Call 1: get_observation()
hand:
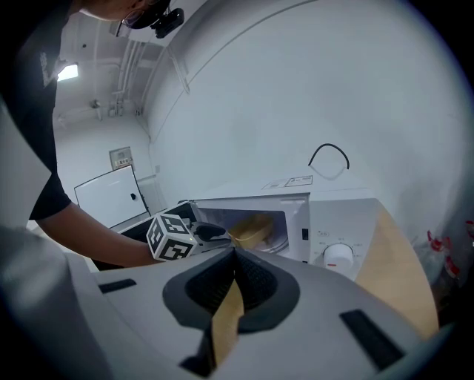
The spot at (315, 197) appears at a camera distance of 12 centimetres.
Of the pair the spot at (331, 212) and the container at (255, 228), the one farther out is the container at (255, 228).
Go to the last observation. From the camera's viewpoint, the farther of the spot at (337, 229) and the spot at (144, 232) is the spot at (144, 232).
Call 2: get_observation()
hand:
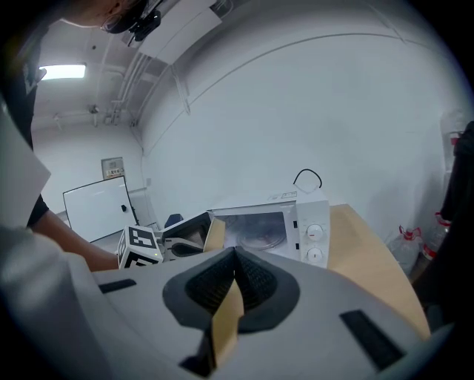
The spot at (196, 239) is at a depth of 39 centimetres.
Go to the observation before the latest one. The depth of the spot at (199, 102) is 85 centimetres.
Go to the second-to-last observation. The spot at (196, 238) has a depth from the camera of 25 centimetres.
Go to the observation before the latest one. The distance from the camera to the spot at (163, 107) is 124 centimetres.
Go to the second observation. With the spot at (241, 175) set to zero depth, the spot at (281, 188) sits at -14 centimetres.
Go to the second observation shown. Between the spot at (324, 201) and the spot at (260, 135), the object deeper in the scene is the spot at (260, 135).
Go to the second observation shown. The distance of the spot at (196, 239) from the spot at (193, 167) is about 97 centimetres.
